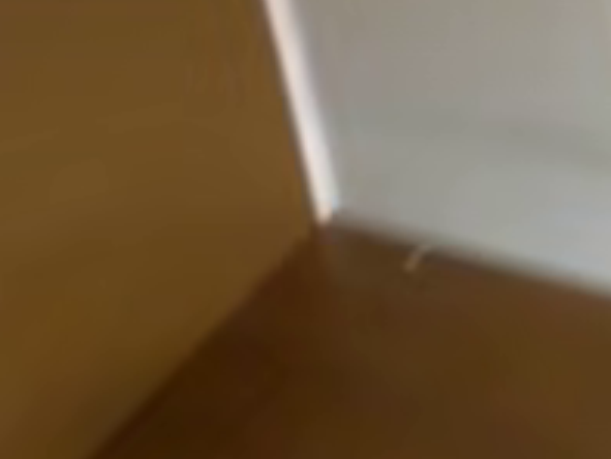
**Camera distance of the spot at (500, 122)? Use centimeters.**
Around 76.8 centimeters.

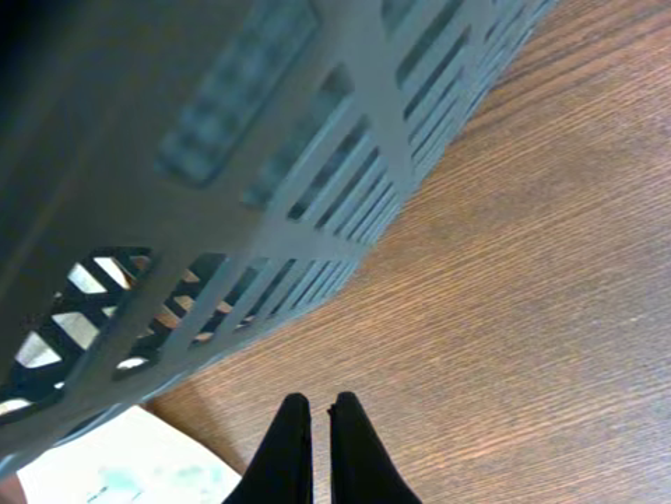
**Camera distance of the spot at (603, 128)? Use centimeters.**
Around 25.3 centimeters.

